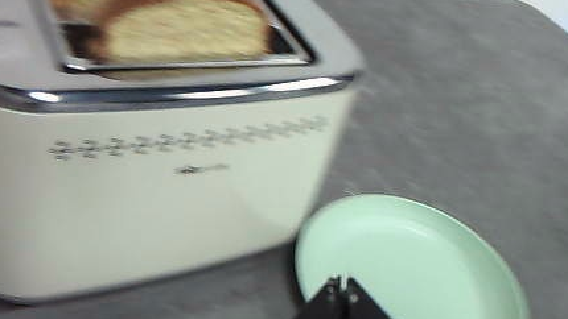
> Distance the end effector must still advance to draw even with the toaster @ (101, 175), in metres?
0.206 m.
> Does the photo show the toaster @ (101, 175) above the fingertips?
Yes.
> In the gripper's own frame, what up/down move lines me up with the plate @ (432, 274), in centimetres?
Down by 19.5 cm.
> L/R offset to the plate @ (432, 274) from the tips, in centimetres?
Right by 8.1 cm.
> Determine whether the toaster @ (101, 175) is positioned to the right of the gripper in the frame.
No.
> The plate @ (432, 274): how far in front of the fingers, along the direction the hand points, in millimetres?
352 mm.
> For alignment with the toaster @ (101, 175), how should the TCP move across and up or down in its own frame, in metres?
Left by 0.137 m, down by 0.047 m.
